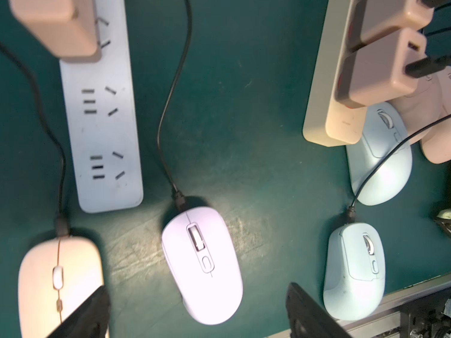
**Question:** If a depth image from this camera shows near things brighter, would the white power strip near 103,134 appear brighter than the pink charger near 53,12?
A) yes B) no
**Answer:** B) no

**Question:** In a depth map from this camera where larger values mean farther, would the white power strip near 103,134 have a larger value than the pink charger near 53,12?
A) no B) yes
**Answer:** B) yes

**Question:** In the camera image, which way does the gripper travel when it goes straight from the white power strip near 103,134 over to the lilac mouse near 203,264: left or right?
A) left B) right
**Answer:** B) right

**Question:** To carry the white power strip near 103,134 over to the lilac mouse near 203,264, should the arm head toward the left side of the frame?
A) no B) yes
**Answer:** A) no

